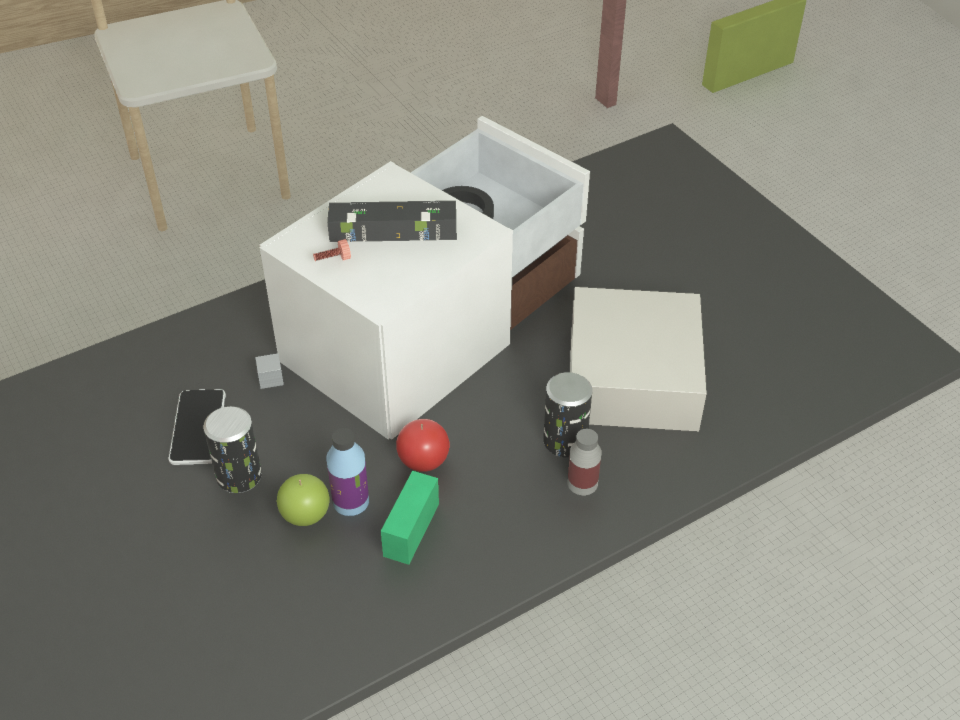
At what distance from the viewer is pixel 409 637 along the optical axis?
1.586 m

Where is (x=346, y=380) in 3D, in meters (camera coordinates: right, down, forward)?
(-0.200, 0.031, 1.810)

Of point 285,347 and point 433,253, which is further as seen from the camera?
point 285,347

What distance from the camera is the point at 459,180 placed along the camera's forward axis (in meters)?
2.043

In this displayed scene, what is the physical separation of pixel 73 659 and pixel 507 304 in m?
0.811

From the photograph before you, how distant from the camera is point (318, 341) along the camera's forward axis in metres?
1.802

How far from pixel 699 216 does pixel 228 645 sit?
3.751 ft

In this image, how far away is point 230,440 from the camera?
1.665 m

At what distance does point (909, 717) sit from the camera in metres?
2.492

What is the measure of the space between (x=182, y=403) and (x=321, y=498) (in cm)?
32.6

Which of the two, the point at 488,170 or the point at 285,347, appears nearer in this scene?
the point at 285,347

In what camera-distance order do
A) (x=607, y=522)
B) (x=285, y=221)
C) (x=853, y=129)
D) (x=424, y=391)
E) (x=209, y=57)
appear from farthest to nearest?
1. (x=853, y=129)
2. (x=285, y=221)
3. (x=209, y=57)
4. (x=424, y=391)
5. (x=607, y=522)

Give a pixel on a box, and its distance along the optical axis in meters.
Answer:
(640, 357), 1.824 meters

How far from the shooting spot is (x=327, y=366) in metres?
1.827

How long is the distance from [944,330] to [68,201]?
2574mm

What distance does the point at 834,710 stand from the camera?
2.503 meters

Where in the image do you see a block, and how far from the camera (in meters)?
(269,371), 1.872 meters

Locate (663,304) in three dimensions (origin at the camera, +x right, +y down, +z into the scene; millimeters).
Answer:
(289, -87, 1905)

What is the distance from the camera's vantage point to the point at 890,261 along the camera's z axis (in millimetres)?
3484
